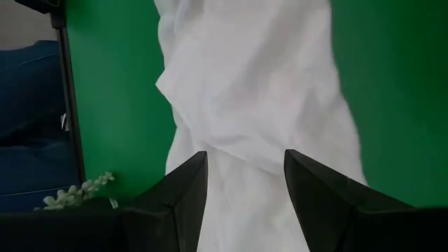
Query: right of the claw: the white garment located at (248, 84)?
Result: Yes
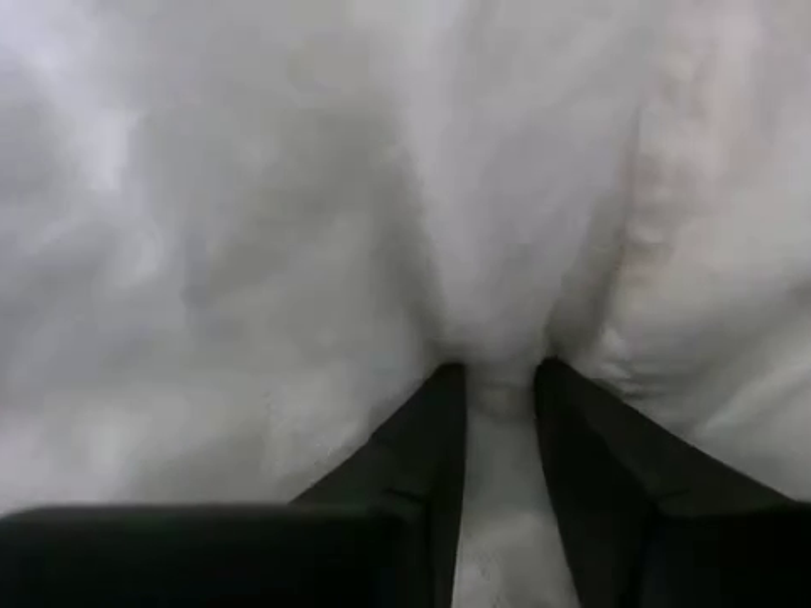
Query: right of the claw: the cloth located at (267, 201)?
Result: No
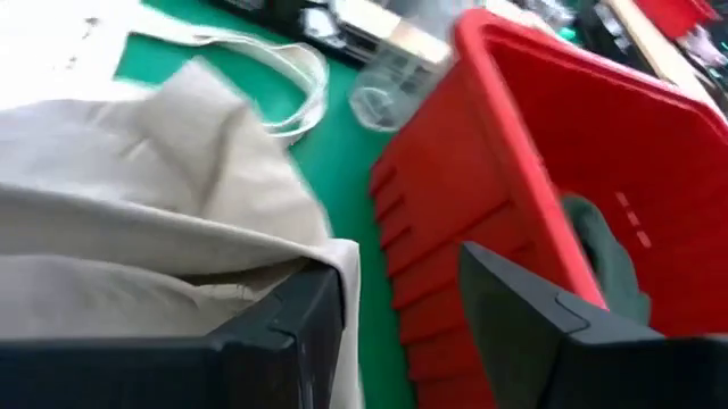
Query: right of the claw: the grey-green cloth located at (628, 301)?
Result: Yes
